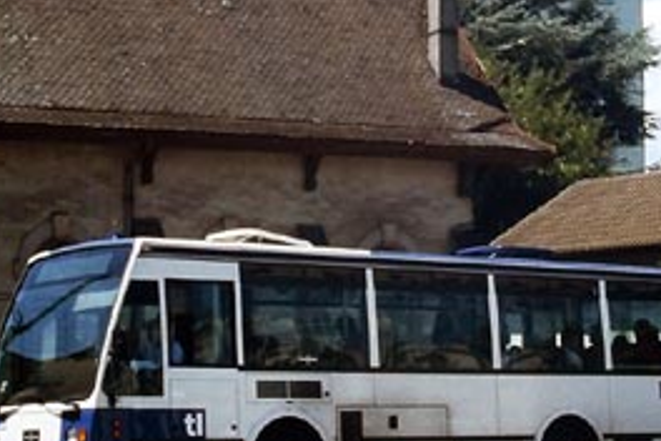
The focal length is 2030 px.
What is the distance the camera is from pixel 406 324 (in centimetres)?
2340

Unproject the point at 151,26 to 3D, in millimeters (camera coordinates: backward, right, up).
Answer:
(-40746, -3601, 3901)

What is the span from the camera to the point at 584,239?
50264 millimetres

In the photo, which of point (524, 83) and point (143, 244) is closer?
point (143, 244)

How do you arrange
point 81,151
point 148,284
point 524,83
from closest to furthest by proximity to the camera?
point 148,284 < point 81,151 < point 524,83

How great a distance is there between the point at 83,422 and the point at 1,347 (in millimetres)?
1996

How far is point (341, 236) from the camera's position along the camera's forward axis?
3997 cm

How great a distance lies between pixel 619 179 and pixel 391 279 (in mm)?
31399

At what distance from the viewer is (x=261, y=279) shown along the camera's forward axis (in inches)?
877

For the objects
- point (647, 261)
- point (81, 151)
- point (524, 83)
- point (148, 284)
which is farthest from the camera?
point (524, 83)

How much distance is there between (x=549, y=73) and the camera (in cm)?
6434

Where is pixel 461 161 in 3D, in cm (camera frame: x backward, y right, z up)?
(-4099, 266, 119)

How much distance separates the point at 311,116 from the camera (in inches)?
1562

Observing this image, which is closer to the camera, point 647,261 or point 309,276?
point 309,276

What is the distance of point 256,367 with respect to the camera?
866 inches

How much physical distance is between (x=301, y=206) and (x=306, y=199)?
0.20 meters

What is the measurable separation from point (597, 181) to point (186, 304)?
1361 inches

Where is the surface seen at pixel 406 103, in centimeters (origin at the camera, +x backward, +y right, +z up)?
(-4117, 155, 236)

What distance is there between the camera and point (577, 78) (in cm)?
6789

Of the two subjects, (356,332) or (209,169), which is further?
(209,169)

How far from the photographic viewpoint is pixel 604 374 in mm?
25162

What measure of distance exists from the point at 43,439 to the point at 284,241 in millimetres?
4089

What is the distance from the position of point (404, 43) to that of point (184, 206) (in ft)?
23.9
